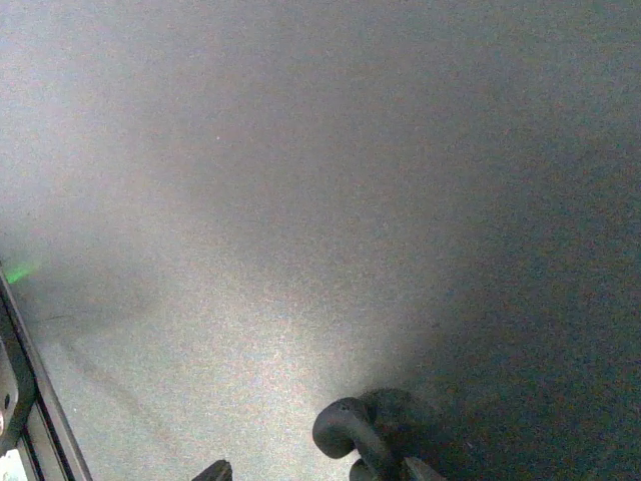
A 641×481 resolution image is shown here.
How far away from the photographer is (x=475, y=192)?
0.107 metres

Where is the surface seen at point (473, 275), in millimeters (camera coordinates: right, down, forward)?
(37, 8, 106)

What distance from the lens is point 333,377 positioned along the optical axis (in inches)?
5.03

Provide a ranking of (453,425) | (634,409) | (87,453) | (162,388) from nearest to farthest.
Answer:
1. (634,409)
2. (453,425)
3. (162,388)
4. (87,453)

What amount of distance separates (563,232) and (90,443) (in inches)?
8.89

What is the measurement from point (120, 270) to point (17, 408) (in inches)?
4.77

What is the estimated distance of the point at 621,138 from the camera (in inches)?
3.54

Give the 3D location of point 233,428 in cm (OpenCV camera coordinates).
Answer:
(-3.0, 6.6, 15.0)

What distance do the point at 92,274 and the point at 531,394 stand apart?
20.2 centimetres

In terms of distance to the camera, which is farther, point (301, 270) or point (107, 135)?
point (107, 135)

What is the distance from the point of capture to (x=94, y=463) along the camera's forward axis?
0.672 ft

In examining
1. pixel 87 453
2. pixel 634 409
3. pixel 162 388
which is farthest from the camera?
pixel 87 453

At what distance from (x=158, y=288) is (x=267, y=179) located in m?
0.073

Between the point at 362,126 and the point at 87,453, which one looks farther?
the point at 87,453

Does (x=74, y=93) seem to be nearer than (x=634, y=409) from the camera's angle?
No

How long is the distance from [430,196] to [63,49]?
0.824 ft

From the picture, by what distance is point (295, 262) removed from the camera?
138 mm

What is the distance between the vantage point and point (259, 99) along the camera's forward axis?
0.152 m

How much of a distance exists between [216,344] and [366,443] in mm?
71

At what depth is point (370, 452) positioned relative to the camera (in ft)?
0.352

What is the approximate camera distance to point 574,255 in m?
0.094

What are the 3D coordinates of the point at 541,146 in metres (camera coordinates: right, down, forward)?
(0.049, -0.021, 0.099)

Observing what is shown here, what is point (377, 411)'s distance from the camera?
0.389 ft
